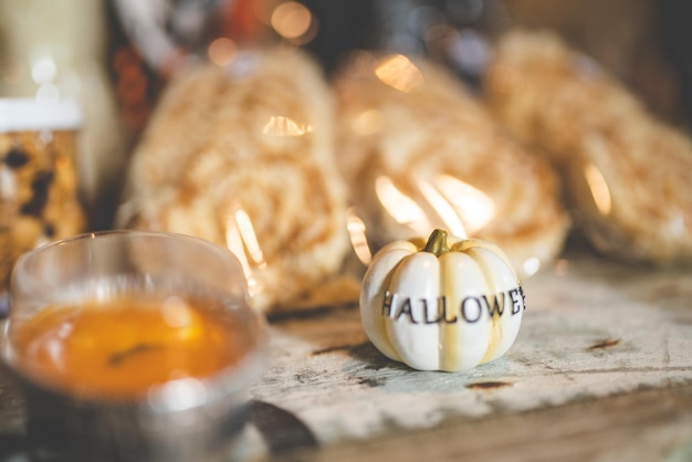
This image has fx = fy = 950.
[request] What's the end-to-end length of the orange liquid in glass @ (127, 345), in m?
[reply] close to 0.068 m
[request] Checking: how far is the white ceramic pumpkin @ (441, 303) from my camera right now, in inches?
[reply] The camera is 12.4 in from the white ceramic pumpkin @ (441, 303).
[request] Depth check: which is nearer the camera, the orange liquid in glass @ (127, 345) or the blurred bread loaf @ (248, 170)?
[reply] Looks like the orange liquid in glass.
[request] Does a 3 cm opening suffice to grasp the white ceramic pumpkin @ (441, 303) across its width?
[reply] No.
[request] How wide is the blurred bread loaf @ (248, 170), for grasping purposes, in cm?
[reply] The blurred bread loaf @ (248, 170): about 9.6 cm.
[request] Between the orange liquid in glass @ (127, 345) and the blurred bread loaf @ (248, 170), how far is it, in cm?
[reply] It's about 13.3 cm.
